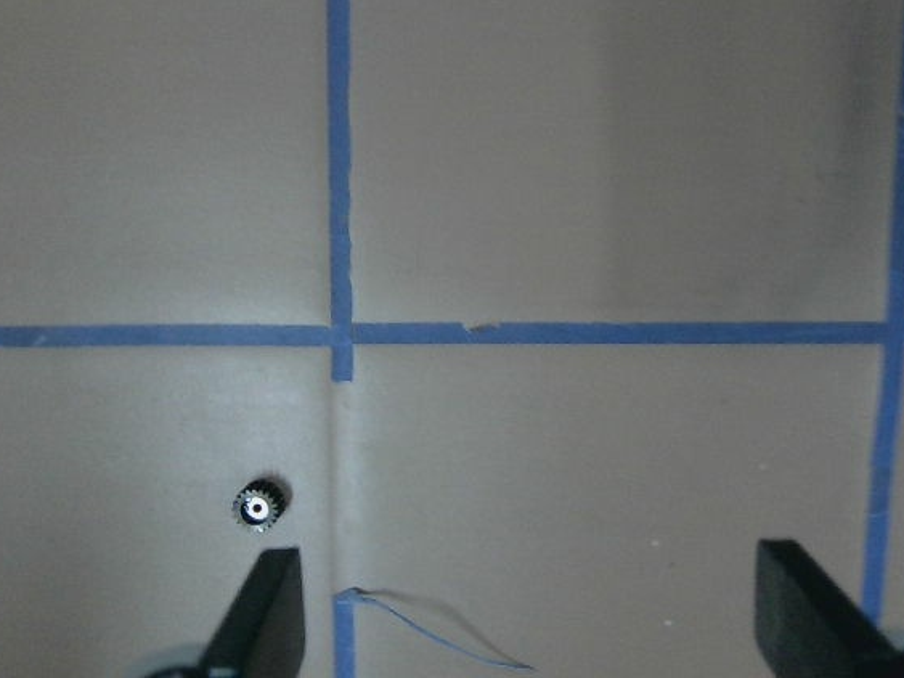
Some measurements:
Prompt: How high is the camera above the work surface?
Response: Approx. 0.332 m

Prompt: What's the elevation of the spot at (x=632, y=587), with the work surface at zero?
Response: Approx. 0.000 m

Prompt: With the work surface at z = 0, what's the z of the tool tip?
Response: Approx. 0.180 m

